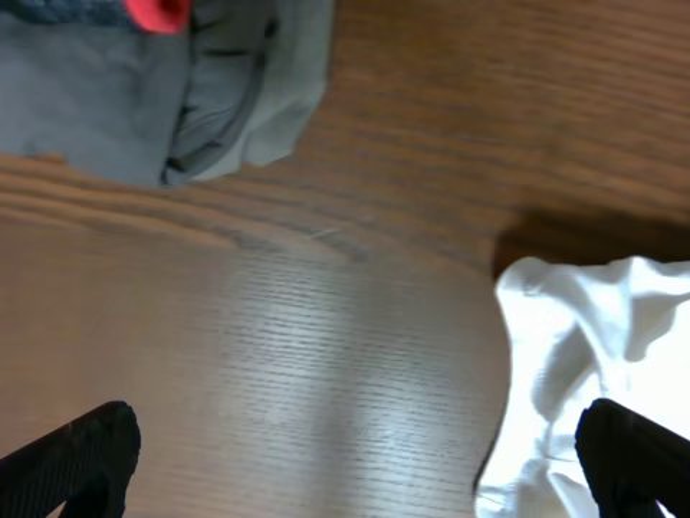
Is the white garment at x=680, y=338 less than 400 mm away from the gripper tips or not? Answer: yep
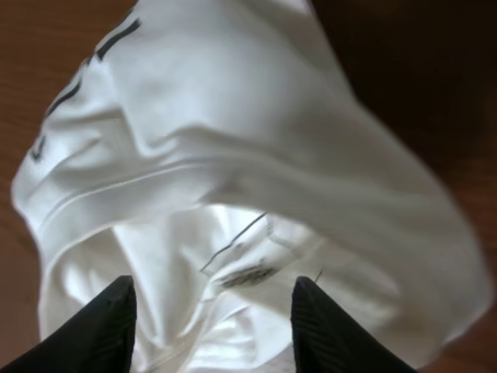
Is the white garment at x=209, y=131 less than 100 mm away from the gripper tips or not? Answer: yep
